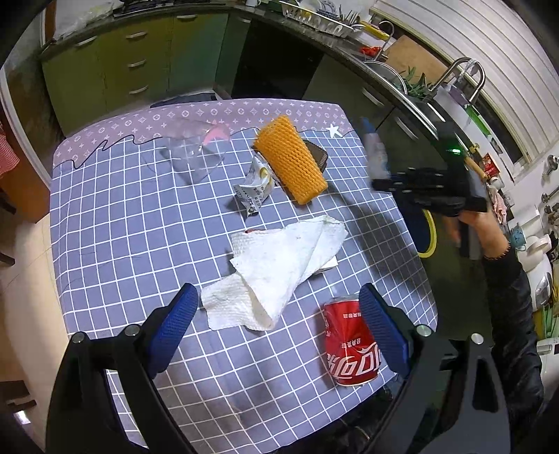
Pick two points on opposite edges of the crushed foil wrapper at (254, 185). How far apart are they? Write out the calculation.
Real size ≈ 6.5 cm
Opposite edges: (242, 205), (267, 165)
Size in the image = √((267 − 242)² + (205 − 165)²) = 47 px
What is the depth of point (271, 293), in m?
0.21
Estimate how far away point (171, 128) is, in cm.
29.9
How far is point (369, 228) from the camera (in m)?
0.35
